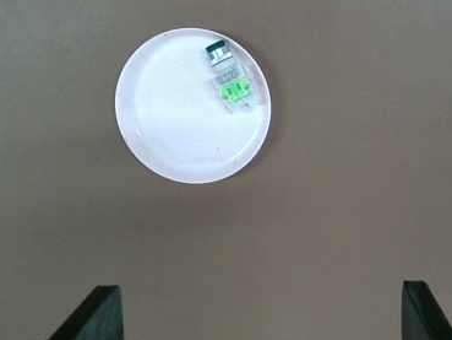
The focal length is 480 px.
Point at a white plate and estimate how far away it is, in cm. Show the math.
Location: (175, 123)
Opposite edges: (115, 105), (270, 105)
Apparent span = 270 - 115 = 155 px
True span ≈ 18.5 cm
Distance = focal length * true span / apparent span = 480 * 18.5 / 155 = 57.3 cm
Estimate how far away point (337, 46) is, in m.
0.560
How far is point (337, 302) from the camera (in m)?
0.609
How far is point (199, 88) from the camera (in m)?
0.570
